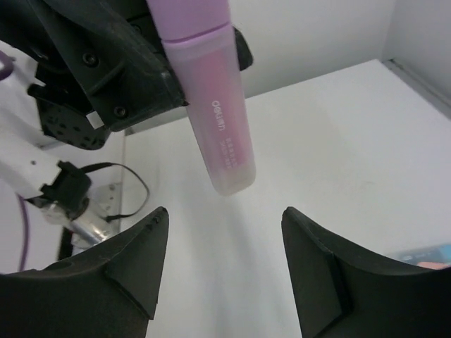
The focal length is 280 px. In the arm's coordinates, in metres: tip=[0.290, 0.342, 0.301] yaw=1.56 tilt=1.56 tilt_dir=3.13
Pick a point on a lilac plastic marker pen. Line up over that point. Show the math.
Lilac plastic marker pen: at (194, 28)
Where the gripper would land: (225, 214)
Gap right in the image ≈ 0.011 m (as if seen from straight overhead; perspective puts the point's pixel left of the landing spot)
Gap up in the image ≈ 0.006 m
Image right, in the arm's axes = (cos(yaw), sin(yaw)) = (cos(1.56), sin(1.56)) = (0.011, 1.000)
Image up, in the arm's axes = (-sin(yaw), cos(yaw)) = (-1.000, 0.011)
Move = gap right * image right + gap up * image up = 0.011 * (0.011, 1.000) + 0.006 * (-1.000, 0.011) = (-0.006, 0.011) m
New position = tip + move = (0.290, 0.342) + (-0.006, 0.011) = (0.284, 0.353) m
Distance to move = sqrt((-0.006)^2 + 0.011^2) = 0.013 m
Lined up before the move (within 0.02 m)? 0.013 < 0.02, so yes
